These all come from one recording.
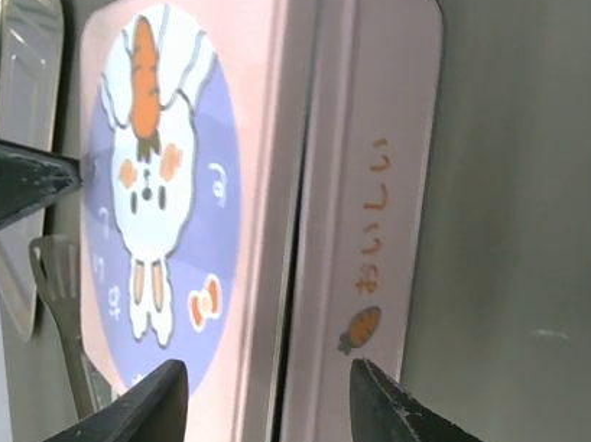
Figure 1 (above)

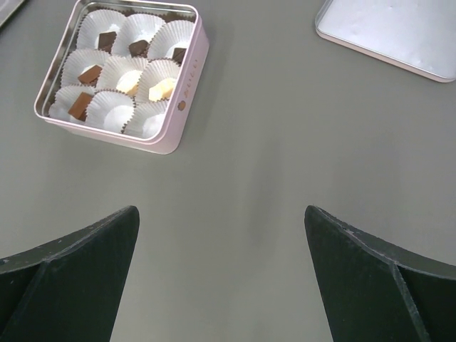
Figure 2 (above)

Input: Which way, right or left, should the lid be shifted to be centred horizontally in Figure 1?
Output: right
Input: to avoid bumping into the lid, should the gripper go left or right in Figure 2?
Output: left
